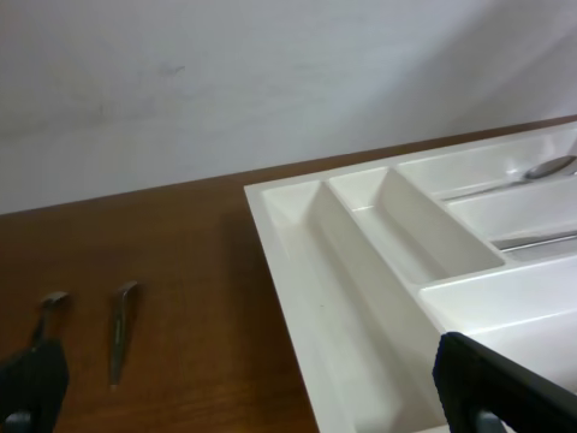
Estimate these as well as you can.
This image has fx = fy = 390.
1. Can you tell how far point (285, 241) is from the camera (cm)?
Approx. 43.5 centimetres.
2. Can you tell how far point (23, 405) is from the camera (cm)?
Approx. 7.4 centimetres.
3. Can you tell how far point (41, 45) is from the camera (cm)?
Approx. 47.4 centimetres.
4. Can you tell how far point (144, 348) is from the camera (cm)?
Approx. 31.5 centimetres.
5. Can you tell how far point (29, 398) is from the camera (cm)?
Approx. 7.5 centimetres.
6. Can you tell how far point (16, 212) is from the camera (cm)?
Approx. 56.0 centimetres.
